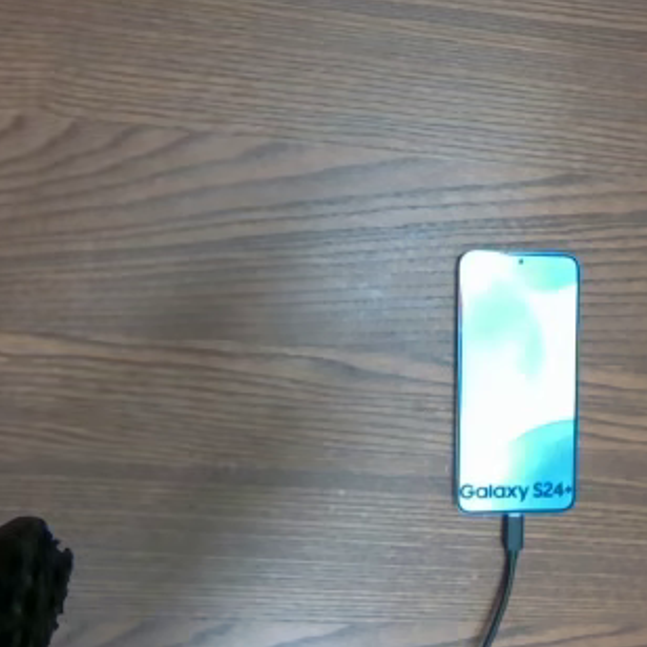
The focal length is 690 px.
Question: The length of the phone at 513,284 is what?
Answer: roughly 15.7 centimeters

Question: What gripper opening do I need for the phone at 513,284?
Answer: roughly 7.3 centimeters

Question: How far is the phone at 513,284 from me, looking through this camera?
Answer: roughly 41.5 centimeters

